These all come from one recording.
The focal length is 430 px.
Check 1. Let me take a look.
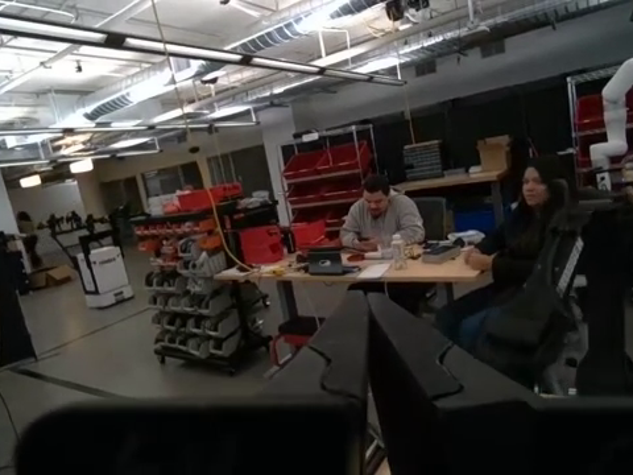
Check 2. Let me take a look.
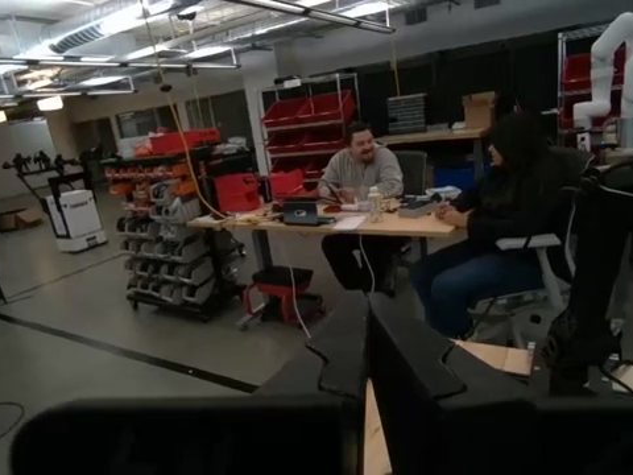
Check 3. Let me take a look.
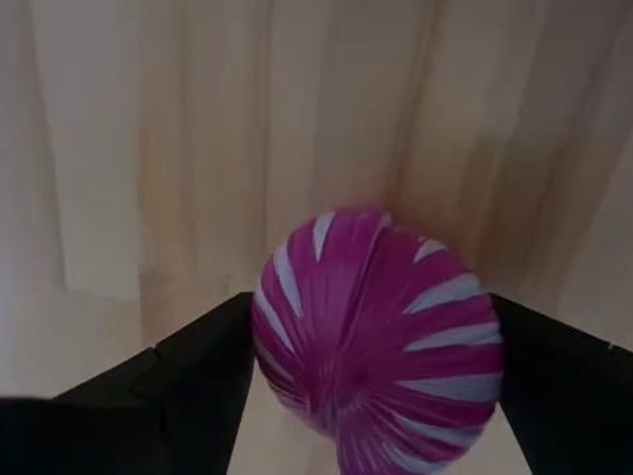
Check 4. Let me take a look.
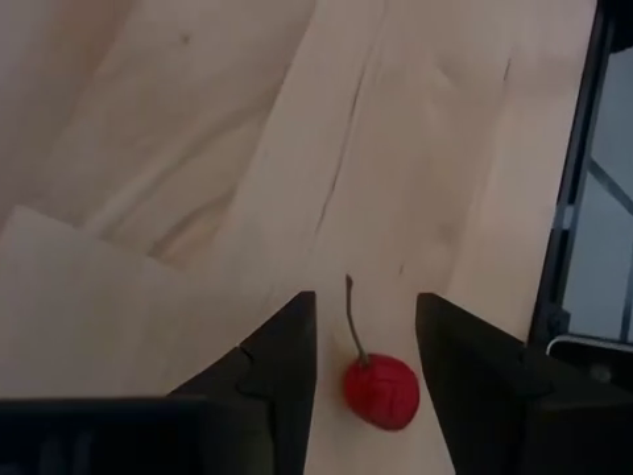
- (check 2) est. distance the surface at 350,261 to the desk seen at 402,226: 0.9 m
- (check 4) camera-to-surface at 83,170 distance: 0.1 m
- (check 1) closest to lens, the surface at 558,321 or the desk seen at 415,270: the surface at 558,321
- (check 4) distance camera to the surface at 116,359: 0.1 m
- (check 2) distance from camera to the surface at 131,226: 3.4 m
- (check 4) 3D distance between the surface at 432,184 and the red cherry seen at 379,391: 0.1 m
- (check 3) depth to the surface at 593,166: 0.1 m
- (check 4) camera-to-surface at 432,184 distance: 0.2 m
